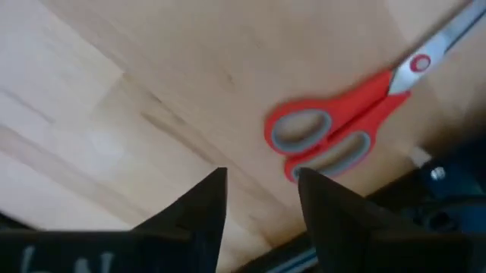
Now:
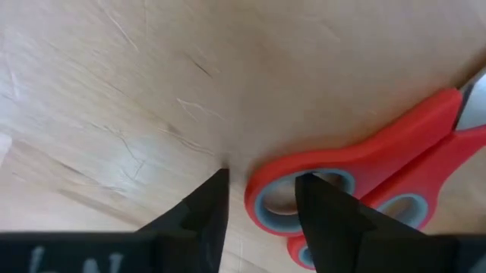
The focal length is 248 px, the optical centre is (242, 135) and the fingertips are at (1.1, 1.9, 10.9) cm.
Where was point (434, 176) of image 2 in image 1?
[375, 120]
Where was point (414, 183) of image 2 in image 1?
[364, 124]
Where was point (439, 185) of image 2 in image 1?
[377, 127]
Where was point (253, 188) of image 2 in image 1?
[269, 121]
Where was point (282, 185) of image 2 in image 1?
[290, 119]
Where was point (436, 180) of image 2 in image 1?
[375, 123]
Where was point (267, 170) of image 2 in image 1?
[279, 111]
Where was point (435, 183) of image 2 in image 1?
[375, 125]
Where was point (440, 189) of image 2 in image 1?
[377, 129]
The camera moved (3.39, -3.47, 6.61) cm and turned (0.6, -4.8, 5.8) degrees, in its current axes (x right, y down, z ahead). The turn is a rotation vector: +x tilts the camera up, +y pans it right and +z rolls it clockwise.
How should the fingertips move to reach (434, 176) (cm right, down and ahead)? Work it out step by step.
Same point in image 1: (375, 120)
Lens distortion: small
Without the rotation = (375, 120) rotated by (-0.6, 4.8, -5.8) degrees = (401, 107)
Parallax in y = 107 - 176 = -69 px
Pixels from centre = 107 - 135 = -28 px
Depth = (focal length * move down - pixels from centre * move ahead) / parallax = (248 * (-3.47) - (-28) * 6.61) / (-69) = (-860.56 - (-185.08)) / (-69) = -675.48 / (-69) = 9.8 cm
Right of the camera = (x - centre x) * depth / focal length = (434 - 242) * 9.8 / 248 = 7.6 cm
Down from the camera = (y - centre y) * depth / focal length = (176 - 135) * 9.8 / 248 = 1.6 cm
From the fingertips = (right, down, depth) - fingertips = (7.6, 1.6, 9.8) - (1.1, 1.9, 10.9) = (6.5, -0.3, -1.1) cm
Would the fingertips close on that exact spot? no
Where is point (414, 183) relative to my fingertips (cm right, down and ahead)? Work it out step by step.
Same point in image 1: (364, 124)
Lens distortion: small
Without the rotation = (364, 124) rotated by (-0.6, 4.8, -5.8) degrees = (389, 112)
Parallax in y = 112 - 183 = -71 px
Pixels from centre = 112 - 135 = -23 px
Depth = (focal length * move down - pixels from centre * move ahead) / parallax = (248 * (-3.47) - (-23) * 6.61) / (-71) = (-860.56 - (-152.03)) / (-71) = -708.53 / (-71) = 10.0 cm
Right of the camera: about 7.1 cm
Down from the camera: about 1.9 cm
From the fingertips = (right, down, depth) - fingertips = (7.1, 1.9, 10.0) - (1.1, 1.9, 10.9) = (6.0, 0.0, -0.9) cm
Would the fingertips close on that exact spot? no
